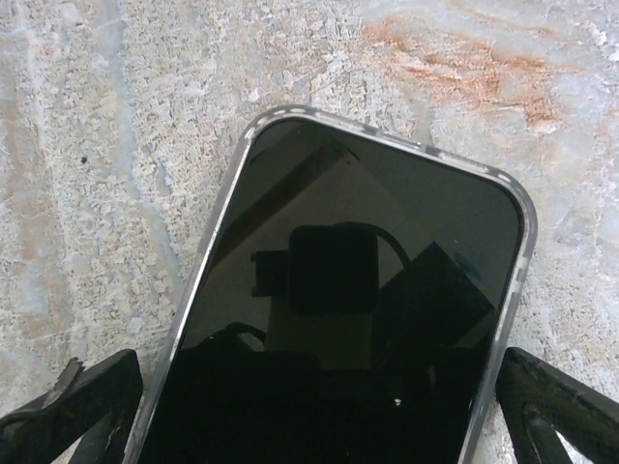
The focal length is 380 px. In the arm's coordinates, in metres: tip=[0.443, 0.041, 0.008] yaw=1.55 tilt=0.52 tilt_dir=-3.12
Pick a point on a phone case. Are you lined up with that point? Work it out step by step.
Phone case: pixel (397, 142)
Where the gripper would land: (321, 370)
Gap right in the picture ~ 0.020 m
Gap up in the picture ~ 0.057 m
Picture right, in the arm's axes = (cos(yaw), sin(yaw)) = (cos(1.55), sin(1.55)) = (0.021, 1.000)
Picture up, in the arm's axes = (-sin(yaw), cos(yaw)) = (-1.000, 0.021)
Move = gap right * picture right + gap up * picture up = 0.020 * (0.021, 1.000) + 0.057 * (-1.000, 0.021) = (-0.057, 0.021) m
Target = tip + move = (0.443, 0.041) + (-0.057, 0.021) = (0.386, 0.062) m
Distance to move = sqrt((-0.057)**2 + 0.021**2) = 0.061 m
Lined up (within 0.02 m)? 0.061 >= 0.02, so no
